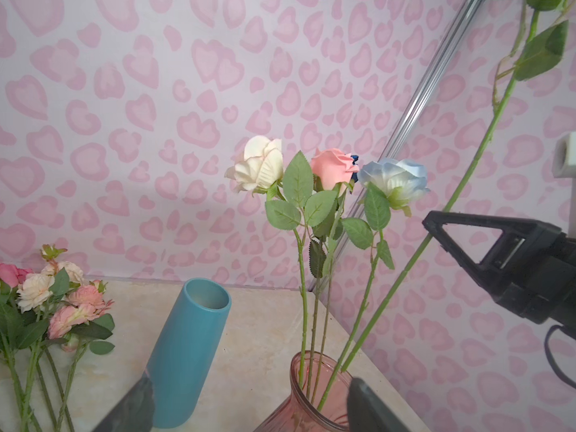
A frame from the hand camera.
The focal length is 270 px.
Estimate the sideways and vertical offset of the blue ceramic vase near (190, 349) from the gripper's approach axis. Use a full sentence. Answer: The in-plane displacement from the gripper axis to the blue ceramic vase near (190, 349) amounts to 7.4 cm left and 19.9 cm down.
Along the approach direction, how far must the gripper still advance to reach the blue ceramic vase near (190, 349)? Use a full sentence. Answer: The approach depth from the fingertips to the blue ceramic vase near (190, 349) is about 20.3 cm.
